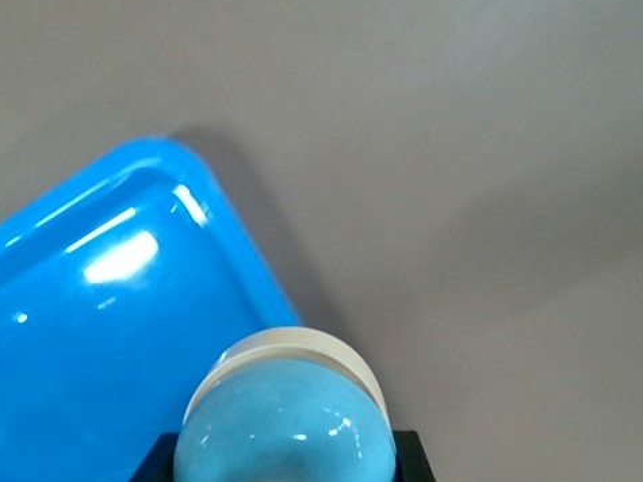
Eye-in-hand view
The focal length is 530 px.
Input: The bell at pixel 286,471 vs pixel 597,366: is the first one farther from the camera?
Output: no
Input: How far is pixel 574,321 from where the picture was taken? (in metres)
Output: 0.294
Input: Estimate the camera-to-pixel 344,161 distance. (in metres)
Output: 0.293
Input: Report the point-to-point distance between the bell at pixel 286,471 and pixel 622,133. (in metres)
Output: 0.257
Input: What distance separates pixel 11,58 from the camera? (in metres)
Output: 0.301
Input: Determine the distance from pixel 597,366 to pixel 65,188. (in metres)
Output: 0.309
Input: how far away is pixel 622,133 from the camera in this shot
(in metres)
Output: 0.278
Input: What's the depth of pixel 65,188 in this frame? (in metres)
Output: 0.273
